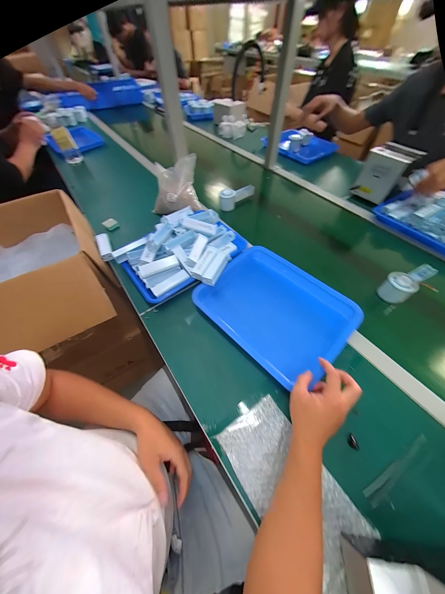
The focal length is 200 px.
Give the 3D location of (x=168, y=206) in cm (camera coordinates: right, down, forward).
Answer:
(-17.7, -29.8, 65.3)

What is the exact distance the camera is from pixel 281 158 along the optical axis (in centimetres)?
91.7

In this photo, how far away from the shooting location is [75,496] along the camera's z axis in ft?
0.71

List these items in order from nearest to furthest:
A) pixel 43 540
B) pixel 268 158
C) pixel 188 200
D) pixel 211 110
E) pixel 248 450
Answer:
pixel 43 540, pixel 248 450, pixel 188 200, pixel 268 158, pixel 211 110

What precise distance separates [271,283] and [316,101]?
89.1 cm

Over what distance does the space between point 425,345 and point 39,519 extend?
98.0 cm

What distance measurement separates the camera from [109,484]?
0.26 metres

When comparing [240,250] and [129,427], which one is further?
[240,250]

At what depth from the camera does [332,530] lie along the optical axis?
288 millimetres

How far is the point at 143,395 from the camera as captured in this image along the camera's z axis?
57.0 cm

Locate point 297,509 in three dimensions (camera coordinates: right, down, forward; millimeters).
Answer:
(101, 289, 270)

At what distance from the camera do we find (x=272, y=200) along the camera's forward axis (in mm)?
1013

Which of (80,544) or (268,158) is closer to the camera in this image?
(80,544)

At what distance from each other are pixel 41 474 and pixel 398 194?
1.13 metres

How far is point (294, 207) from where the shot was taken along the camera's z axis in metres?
1.04

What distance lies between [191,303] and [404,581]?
1.631 ft

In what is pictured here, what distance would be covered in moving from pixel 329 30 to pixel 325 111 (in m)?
0.69

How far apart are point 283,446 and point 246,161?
5.401 ft

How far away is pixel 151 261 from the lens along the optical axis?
1.730ft

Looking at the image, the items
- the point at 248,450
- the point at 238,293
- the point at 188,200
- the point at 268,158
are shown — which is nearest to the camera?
the point at 248,450

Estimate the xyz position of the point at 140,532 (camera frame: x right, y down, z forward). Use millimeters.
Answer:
(-116, 332, 280)

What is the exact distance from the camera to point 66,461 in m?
0.23

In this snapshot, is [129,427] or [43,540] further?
[129,427]
